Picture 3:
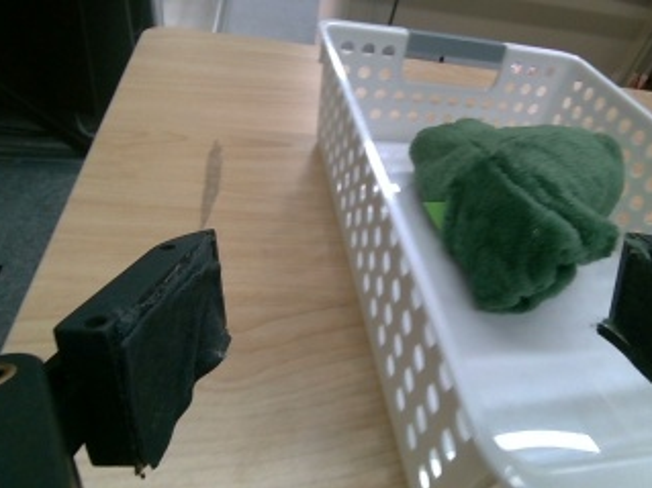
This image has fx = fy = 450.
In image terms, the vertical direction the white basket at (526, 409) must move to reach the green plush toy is up.
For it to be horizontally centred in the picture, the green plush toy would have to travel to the left.
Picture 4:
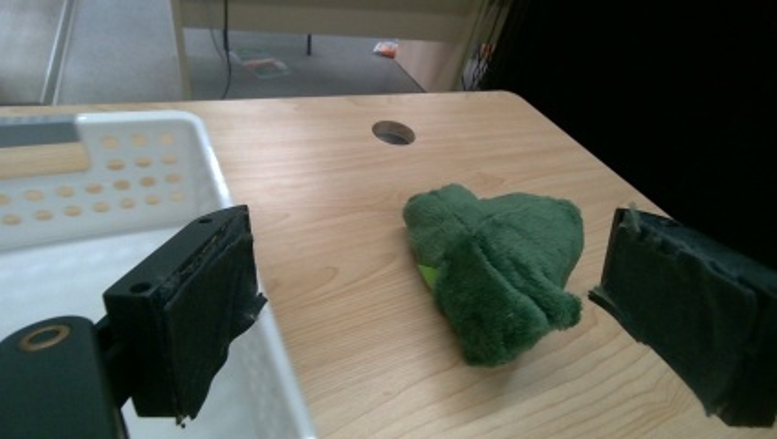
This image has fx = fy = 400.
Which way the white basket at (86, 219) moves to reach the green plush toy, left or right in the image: right.
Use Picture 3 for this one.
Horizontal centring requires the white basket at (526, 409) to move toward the left.
